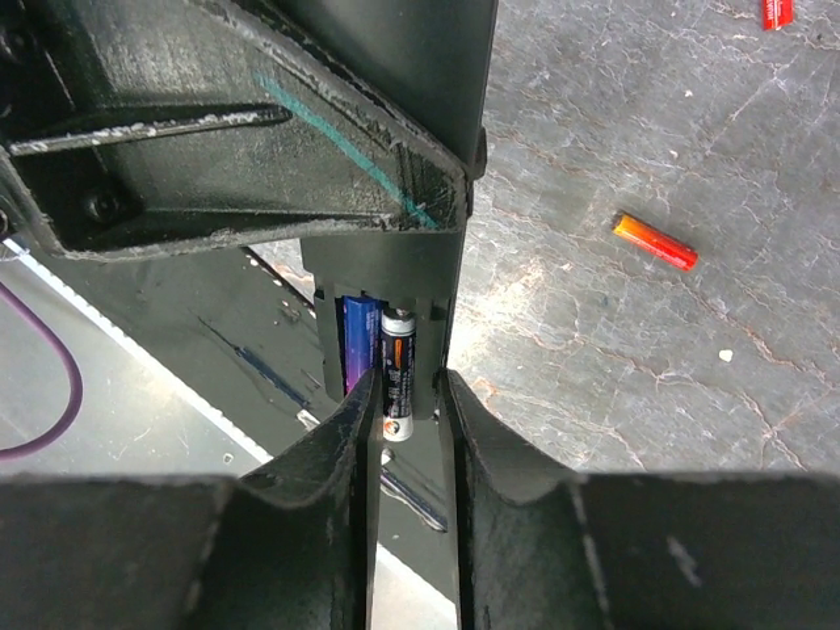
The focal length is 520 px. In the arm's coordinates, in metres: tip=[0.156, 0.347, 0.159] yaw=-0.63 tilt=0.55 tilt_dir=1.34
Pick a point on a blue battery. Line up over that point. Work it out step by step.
Blue battery: at (362, 311)
Where the gripper would land: (409, 378)
Gap right in the image ≈ -0.008 m
Gap up in the image ≈ 0.026 m
Image right, in the arm's axes = (cos(yaw), sin(yaw)) = (cos(-0.63), sin(-0.63)) = (0.808, -0.589)
Image up, in the arm's axes = (-sin(yaw), cos(yaw)) = (0.589, 0.808)
Move = gap right · image right + gap up · image up = -0.008 · (0.808, -0.589) + 0.026 · (0.589, 0.808) = (0.009, 0.026) m
Target = tip + move = (0.156, 0.347) + (0.009, 0.026) = (0.165, 0.373) m
Distance to move = √(0.009² + 0.026²) = 0.028 m
Lined up before moving (within 0.02 m)? 0.028 ≥ 0.02, so no
